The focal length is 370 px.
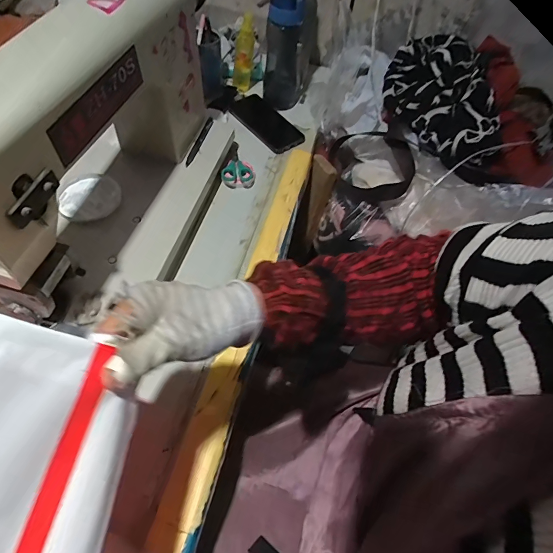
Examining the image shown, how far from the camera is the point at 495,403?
238mm

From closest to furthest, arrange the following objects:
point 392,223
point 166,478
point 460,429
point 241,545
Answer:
1. point 460,429
2. point 166,478
3. point 241,545
4. point 392,223

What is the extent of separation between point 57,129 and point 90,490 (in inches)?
12.06

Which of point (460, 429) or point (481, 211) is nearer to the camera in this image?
point (460, 429)

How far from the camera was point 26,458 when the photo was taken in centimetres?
22.5

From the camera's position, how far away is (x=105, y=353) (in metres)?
0.25

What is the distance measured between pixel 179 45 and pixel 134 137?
153mm

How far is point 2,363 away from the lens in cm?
21.6

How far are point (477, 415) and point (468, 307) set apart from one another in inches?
3.70

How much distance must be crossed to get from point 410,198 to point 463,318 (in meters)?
0.47

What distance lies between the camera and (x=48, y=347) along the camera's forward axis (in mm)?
228

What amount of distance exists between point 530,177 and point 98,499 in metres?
0.85

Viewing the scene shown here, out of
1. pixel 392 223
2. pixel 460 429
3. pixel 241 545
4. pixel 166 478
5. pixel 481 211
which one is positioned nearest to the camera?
pixel 460 429

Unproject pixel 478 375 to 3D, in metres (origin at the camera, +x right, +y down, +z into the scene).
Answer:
(0.144, 0.071, 0.267)

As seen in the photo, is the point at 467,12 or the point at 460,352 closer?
the point at 460,352

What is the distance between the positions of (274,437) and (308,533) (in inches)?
5.58

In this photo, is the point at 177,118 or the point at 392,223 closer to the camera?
the point at 177,118

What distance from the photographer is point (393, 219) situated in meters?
0.76

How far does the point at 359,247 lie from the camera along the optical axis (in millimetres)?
787

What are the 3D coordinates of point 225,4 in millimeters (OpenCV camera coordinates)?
(-136, -730, 1006)

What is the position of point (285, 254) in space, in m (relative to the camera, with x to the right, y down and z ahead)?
(0.014, -0.037, 0.623)

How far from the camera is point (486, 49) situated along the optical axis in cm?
71.9

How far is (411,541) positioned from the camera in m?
0.24
